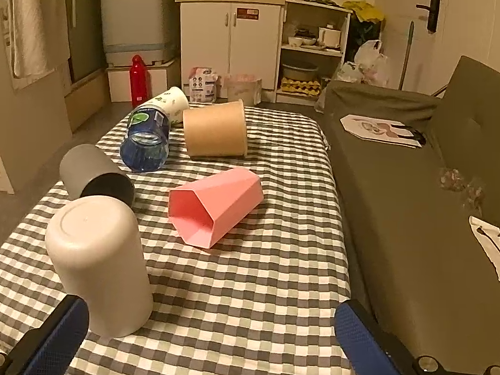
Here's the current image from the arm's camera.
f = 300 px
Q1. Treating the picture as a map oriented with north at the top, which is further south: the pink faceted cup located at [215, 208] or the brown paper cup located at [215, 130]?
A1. The pink faceted cup

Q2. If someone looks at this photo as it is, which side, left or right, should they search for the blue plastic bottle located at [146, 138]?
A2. Left

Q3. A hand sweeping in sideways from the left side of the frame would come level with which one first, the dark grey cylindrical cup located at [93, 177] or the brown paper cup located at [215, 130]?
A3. The dark grey cylindrical cup

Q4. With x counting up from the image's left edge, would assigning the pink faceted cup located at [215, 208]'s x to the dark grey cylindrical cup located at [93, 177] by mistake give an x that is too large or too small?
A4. Too large

